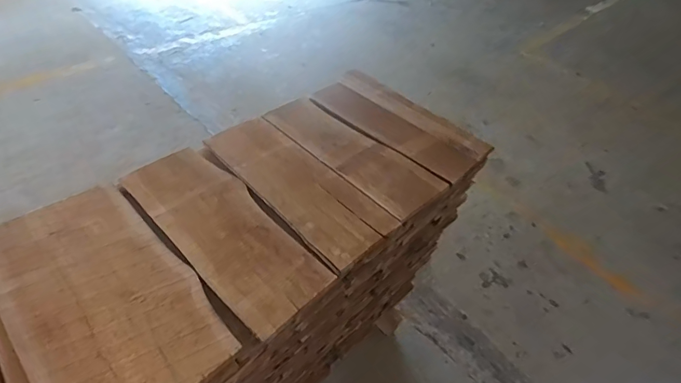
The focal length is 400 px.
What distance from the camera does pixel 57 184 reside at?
6.520 feet

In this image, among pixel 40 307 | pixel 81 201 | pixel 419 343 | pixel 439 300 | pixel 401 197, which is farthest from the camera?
pixel 439 300

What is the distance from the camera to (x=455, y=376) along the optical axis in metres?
1.665

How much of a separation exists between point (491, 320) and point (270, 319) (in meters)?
1.472

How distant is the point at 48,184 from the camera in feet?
6.429

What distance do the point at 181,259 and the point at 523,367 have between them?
1.568 metres

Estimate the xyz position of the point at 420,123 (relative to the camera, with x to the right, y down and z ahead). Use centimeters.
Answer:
(24.1, -20.9, 125.2)

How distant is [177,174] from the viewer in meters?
0.953

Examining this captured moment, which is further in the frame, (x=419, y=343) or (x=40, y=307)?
(x=419, y=343)

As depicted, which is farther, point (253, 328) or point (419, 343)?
point (419, 343)

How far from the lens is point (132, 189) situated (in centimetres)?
89.3

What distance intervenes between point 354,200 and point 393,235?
0.405 ft

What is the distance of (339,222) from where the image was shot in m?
0.921

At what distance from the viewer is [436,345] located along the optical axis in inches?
68.40

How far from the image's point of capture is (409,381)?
1.583 m

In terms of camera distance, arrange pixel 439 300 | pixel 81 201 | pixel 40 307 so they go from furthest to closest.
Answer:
pixel 439 300 → pixel 81 201 → pixel 40 307

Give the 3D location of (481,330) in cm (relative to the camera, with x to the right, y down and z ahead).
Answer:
(61.6, 61.8, 183.4)

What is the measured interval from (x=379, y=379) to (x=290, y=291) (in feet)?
3.137

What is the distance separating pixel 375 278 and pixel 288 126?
0.509 metres

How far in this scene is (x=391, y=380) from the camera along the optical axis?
5.079 ft

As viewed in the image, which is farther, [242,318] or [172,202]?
[172,202]

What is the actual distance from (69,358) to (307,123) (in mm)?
825

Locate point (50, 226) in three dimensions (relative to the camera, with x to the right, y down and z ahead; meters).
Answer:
(-0.604, 0.074, 0.778)
